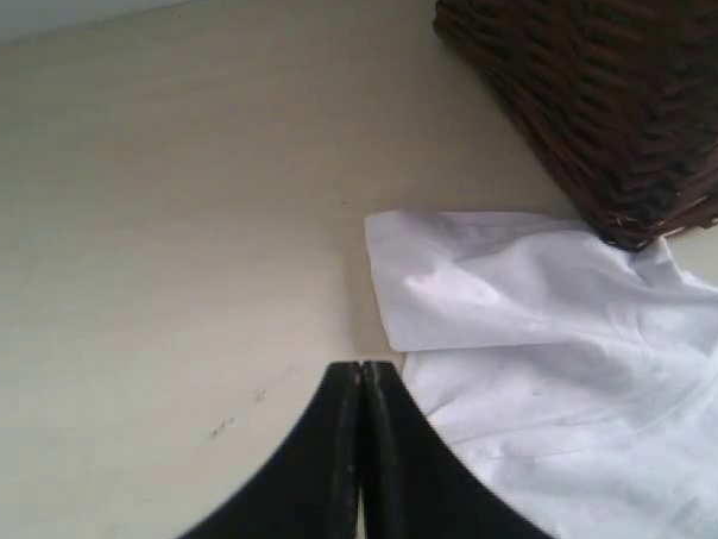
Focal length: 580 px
What is the range offset of the sleeve located at (491,281) behind the point at (281,532)? In centimeters, please.
26.8
Range to the point at (510,300)? In centimeters, please.
32.5
the point at (239,305) further than 20 centimetres from cam
Yes.
closest to cam between the point at (467,331) and the point at (325,26)?
point at (467,331)
What's the length of the vector from the point at (240,378) to the sleeve located at (491,281)? In centimeters, please.
15.0
what depth is the point at (240,378) at
In centimeters, please.
32.5
What depth would a depth sensor at the camera report for the point at (191,455)? In centimeters, please.
31.0
